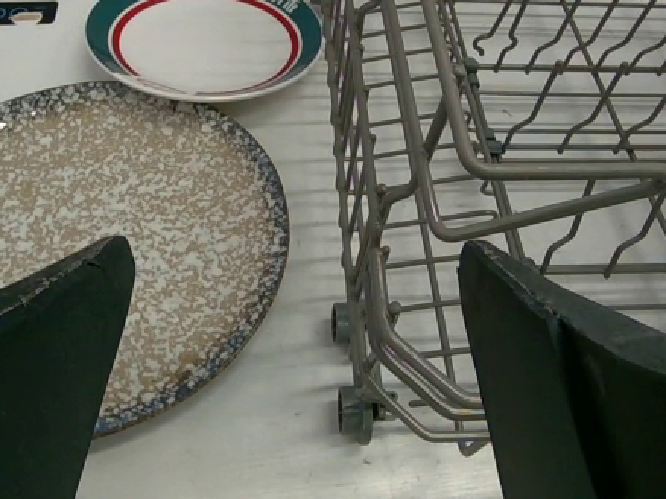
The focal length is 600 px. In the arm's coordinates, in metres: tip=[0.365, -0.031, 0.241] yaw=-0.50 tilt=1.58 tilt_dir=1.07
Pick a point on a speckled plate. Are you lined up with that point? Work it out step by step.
Speckled plate: at (53, 171)
Where the gripper would land if lowered straight down: (272, 481)
Offset right in the image ≈ -0.169 m
Offset up in the image ≈ 0.199 m
Image right, in the arm's axes = (cos(yaw), sin(yaw)) = (cos(-0.50), sin(-0.50)) = (0.878, -0.479)
Image up, in the arm's axes = (-sin(yaw), cos(yaw)) = (0.479, 0.878)
Move = offset right × image right + offset up × image up = -0.169 × (0.878, -0.479) + 0.199 × (0.479, 0.878) = (-0.053, 0.256) m
Goal = tip + move = (0.365, -0.031) + (-0.053, 0.256) = (0.312, 0.225) m
Length of the move = √((-0.053)² + 0.256²) = 0.261 m
Lined up (within 0.02 m)? 0.261 ≥ 0.02, so no
